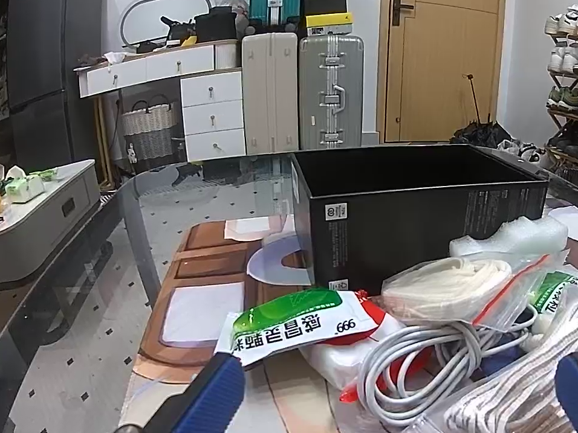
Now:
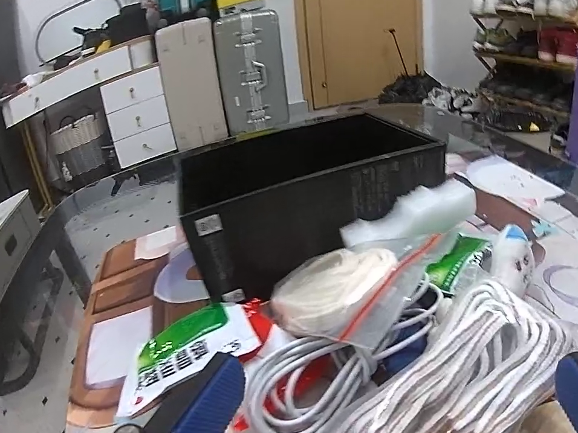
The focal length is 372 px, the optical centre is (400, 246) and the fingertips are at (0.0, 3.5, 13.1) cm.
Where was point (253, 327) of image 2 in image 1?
[367, 312]
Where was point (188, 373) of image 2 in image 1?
[297, 342]
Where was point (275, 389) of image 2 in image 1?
[388, 368]
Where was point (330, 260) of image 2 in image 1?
[447, 264]
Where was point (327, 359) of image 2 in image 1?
[430, 352]
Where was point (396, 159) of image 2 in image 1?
[507, 187]
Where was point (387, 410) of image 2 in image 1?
[499, 394]
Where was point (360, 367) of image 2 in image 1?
[467, 360]
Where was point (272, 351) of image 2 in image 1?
[388, 334]
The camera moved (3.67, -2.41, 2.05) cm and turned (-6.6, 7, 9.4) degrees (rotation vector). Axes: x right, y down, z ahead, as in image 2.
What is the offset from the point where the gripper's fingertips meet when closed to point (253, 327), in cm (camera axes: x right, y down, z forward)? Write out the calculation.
In image 1: (367, 312)
Lens distortion: too large to triangulate
Estimated depth ≈ 17.3 cm
Right of the camera ≈ -7.4 cm
Down from the camera ≈ 4.1 cm
Offset = (right, down, depth) − fingertips = (-7.4, 4.1, 17.3) − (0.0, 3.5, 13.1) = (-7.4, 0.6, 4.2) cm
If I closed now, would that point be between the fingertips? no
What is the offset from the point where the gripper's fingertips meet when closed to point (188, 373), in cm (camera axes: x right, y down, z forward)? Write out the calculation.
In image 1: (297, 342)
Lens distortion: too large to triangulate
Estimated depth ≈ 14.6 cm
Right of the camera ≈ -9.9 cm
Down from the camera ≈ 5.9 cm
Offset = (right, down, depth) − fingertips = (-9.9, 5.9, 14.6) − (0.0, 3.5, 13.1) = (-9.9, 2.4, 1.5) cm
If I closed now, would that point be between the fingertips? no
